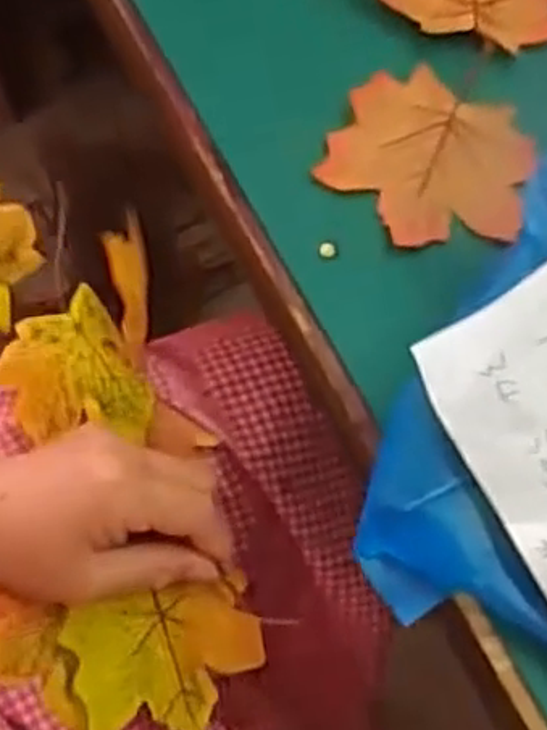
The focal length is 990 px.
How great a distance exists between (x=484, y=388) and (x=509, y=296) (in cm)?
3.5

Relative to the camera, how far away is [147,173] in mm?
1273

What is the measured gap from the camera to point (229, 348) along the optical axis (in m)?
0.528

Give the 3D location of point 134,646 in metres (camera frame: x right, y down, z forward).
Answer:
(-0.064, 0.129, 0.454)

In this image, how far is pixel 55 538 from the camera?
424 mm

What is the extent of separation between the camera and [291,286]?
42.5 centimetres

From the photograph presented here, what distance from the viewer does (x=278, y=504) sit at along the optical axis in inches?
19.63

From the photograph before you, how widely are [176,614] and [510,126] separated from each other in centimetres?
27.4

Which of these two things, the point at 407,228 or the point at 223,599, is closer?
the point at 407,228

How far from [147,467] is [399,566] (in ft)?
0.395

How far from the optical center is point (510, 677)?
37.2 centimetres

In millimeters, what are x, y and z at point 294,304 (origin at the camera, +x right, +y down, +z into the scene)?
(9, -26, 423)

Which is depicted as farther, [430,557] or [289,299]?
[289,299]

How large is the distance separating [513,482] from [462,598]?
5.3 centimetres

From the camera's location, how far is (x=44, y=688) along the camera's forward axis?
0.450 m

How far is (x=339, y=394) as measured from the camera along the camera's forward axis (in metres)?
0.411

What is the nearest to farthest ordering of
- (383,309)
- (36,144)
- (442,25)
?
(383,309), (442,25), (36,144)

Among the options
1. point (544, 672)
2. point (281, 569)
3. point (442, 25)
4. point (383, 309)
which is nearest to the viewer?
point (544, 672)

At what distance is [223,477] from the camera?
502 millimetres

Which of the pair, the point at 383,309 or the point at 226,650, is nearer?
the point at 383,309

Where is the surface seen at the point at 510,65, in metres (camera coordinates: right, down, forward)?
(0.111, -0.140, 0.469)

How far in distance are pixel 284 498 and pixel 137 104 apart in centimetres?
87.0

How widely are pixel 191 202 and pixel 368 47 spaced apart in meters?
0.762
